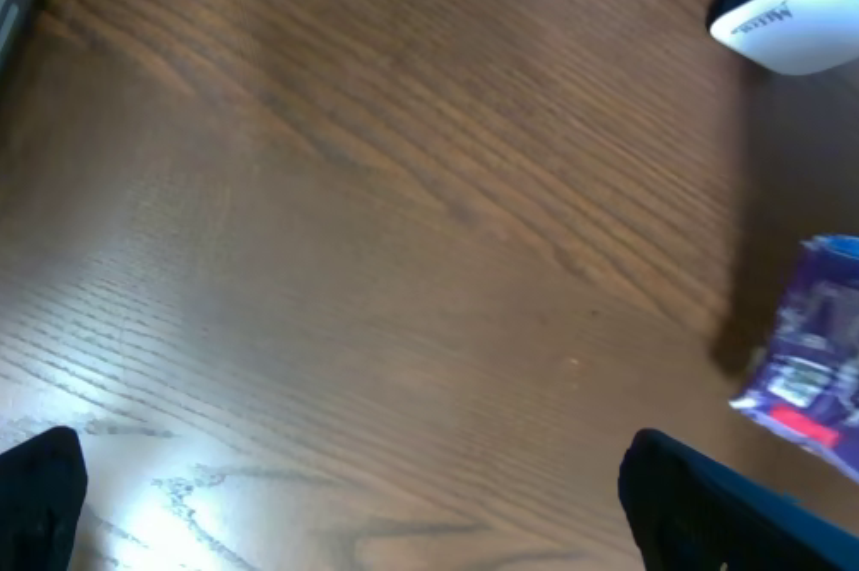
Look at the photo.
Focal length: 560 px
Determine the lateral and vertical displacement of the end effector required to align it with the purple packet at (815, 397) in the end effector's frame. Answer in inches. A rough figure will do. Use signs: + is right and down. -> 11, 6
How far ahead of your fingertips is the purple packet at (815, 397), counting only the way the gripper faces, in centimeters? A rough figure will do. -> 19
